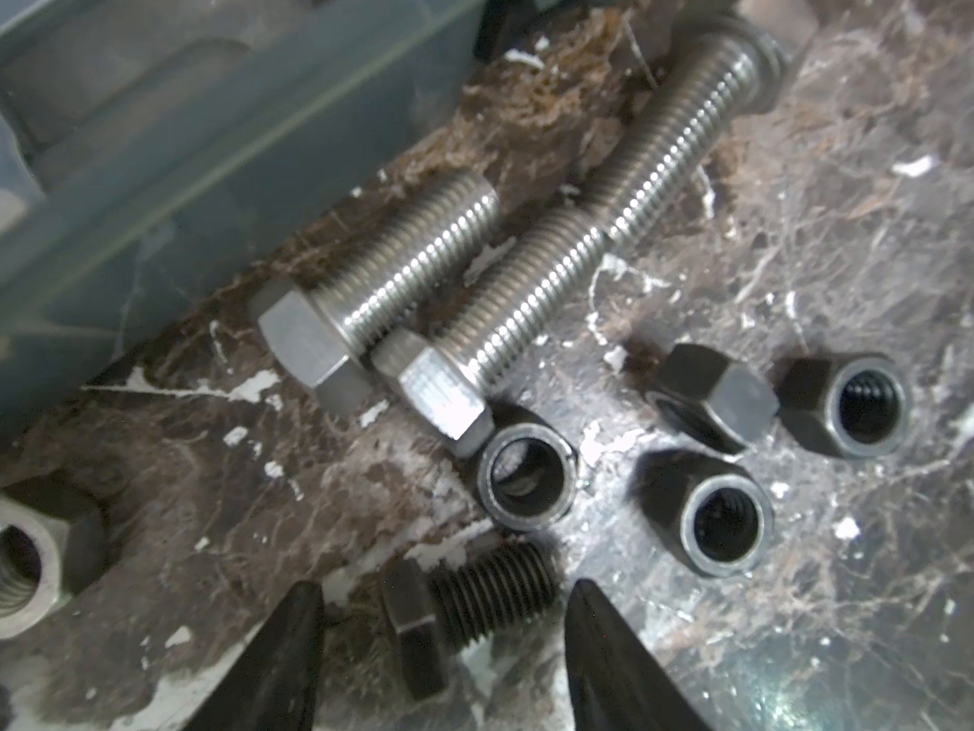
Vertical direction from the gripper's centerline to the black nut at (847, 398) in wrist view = up
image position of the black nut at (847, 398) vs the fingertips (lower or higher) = higher
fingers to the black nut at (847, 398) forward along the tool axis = 0.024 meters
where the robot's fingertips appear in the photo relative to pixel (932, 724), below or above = above
